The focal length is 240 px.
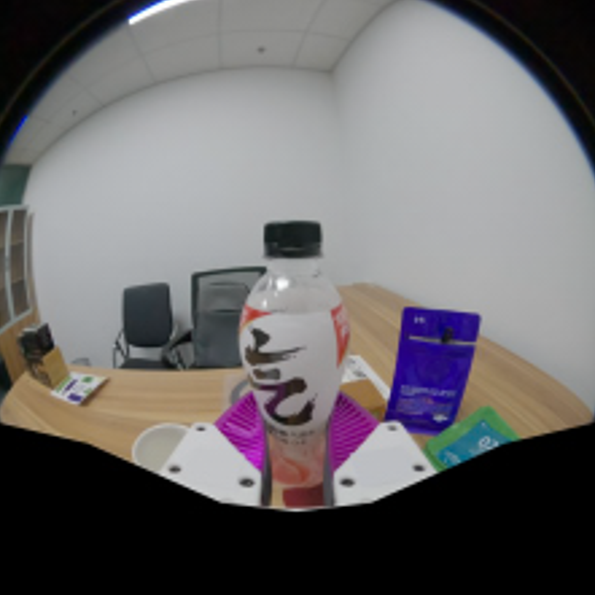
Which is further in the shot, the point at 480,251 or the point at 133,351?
the point at 133,351

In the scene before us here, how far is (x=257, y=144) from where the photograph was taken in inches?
53.67

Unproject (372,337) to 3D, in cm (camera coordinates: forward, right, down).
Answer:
(65.7, 22.0, 11.7)

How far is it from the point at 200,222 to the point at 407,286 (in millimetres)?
1308

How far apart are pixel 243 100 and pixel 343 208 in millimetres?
1159

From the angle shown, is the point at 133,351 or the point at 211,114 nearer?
the point at 211,114

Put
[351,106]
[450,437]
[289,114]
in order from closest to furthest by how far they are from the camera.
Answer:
1. [450,437]
2. [351,106]
3. [289,114]

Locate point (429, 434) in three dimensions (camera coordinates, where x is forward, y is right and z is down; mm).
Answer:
(278, 208, 216)

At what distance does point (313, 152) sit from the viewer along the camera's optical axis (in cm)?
144.2

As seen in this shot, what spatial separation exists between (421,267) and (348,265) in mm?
755

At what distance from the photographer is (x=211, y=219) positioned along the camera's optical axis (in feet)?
4.679

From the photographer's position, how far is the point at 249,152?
1367mm

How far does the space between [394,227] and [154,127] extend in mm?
1844

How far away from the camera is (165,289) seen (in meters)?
1.252

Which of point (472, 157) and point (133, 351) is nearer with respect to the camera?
point (472, 157)

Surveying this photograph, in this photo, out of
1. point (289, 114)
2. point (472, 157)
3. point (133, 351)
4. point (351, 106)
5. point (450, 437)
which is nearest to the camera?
point (450, 437)

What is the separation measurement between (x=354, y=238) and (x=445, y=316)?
1378 mm

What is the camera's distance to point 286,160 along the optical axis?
1425mm

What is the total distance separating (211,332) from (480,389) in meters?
1.046

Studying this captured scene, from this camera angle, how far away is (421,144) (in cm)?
72.7

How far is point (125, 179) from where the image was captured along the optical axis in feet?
3.988

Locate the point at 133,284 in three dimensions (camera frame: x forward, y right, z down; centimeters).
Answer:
(140.1, -119.0, -9.9)

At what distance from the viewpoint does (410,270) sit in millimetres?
1003
